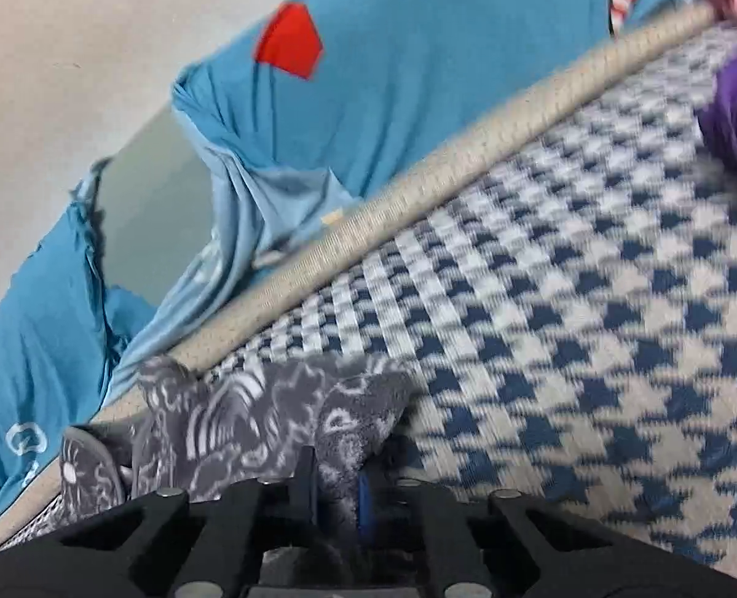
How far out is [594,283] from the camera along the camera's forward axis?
0.570 feet

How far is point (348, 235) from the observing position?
30.1cm

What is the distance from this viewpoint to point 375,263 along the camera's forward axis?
28.3 centimetres

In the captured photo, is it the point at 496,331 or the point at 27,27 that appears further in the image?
the point at 27,27

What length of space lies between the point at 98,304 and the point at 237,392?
0.629ft

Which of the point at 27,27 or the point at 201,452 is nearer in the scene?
the point at 201,452

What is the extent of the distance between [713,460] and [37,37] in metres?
0.547

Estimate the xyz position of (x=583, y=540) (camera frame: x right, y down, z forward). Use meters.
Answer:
(0.040, 0.042, 0.067)

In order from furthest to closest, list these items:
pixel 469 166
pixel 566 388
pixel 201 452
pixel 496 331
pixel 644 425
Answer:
pixel 469 166 > pixel 201 452 > pixel 496 331 > pixel 566 388 > pixel 644 425

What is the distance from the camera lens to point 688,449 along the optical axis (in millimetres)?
112

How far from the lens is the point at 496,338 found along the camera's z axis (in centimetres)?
18.7

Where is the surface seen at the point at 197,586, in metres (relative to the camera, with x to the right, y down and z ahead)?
(-0.024, 0.040, 0.052)

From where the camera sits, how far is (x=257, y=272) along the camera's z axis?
0.330 m

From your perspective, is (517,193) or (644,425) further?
(517,193)

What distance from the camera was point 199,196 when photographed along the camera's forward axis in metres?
0.319

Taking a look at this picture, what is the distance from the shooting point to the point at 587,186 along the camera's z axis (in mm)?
213

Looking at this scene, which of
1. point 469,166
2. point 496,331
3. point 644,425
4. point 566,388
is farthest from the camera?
point 469,166

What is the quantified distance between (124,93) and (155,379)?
27.0cm

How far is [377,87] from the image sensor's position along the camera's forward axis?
0.298 metres

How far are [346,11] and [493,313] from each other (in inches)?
9.40

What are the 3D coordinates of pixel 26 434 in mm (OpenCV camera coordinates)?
(-373, 140, 383)

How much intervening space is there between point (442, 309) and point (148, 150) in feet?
0.837

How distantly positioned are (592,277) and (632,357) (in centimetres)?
4.4
